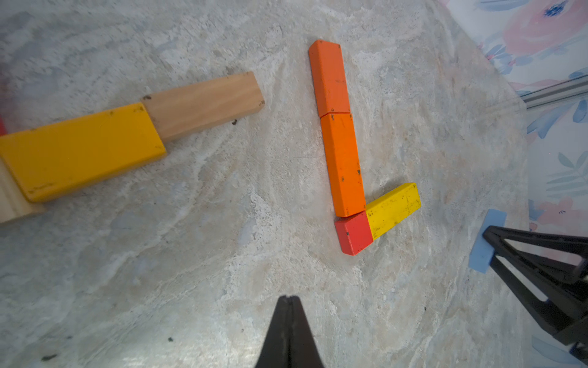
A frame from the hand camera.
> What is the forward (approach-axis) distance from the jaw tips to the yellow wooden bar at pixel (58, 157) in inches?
1.2 inches
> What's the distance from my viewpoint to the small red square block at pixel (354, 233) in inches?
7.5 inches
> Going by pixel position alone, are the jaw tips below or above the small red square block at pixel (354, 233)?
below
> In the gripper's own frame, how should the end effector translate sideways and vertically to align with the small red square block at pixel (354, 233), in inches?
2.3 inches right / 1.3 inches down
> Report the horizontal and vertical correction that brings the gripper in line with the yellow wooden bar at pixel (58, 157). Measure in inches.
4.4 inches left / 2.2 inches up
